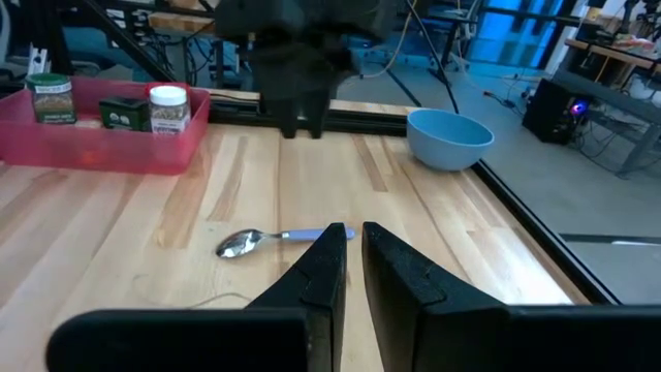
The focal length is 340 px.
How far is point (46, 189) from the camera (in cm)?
41.5
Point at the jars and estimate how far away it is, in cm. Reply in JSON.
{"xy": [168, 109], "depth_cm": 44.7}
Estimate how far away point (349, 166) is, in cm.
56.3
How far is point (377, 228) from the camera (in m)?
0.103
